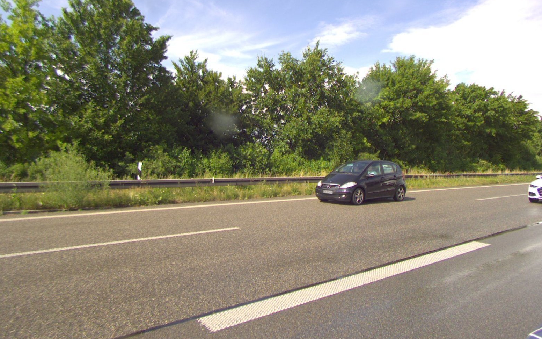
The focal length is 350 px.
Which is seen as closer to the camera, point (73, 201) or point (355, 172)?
point (73, 201)

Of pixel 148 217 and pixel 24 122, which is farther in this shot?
pixel 24 122

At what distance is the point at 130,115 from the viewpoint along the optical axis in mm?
16027

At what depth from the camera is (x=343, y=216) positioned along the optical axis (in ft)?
30.2

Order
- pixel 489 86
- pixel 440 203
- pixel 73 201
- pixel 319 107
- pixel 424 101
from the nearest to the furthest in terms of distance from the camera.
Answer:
1. pixel 73 201
2. pixel 440 203
3. pixel 319 107
4. pixel 424 101
5. pixel 489 86

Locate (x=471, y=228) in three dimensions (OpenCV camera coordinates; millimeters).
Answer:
(4544, 1272, 8005)

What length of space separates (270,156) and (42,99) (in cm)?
1079

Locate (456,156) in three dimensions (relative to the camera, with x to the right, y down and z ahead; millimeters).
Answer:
(17974, -1222, 34016)

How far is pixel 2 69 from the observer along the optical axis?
50.0 ft

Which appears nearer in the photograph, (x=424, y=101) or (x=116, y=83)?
(x=116, y=83)

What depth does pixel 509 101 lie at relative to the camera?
34.5 meters

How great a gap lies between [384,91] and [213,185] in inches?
654

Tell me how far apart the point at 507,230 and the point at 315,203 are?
5.56 m

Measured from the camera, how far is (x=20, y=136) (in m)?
12.8

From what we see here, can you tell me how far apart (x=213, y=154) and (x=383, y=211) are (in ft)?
33.0

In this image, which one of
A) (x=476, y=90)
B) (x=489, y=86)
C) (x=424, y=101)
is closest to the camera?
(x=424, y=101)

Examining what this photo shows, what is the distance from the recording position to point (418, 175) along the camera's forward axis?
74.9 feet

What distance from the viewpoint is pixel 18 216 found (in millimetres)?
8520

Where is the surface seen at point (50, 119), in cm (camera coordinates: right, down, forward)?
(-892, -193, 1372)

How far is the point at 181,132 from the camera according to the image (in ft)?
64.0

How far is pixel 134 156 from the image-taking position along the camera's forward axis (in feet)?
54.1

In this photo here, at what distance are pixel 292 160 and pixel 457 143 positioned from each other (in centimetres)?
1855

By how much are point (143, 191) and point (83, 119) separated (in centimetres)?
507
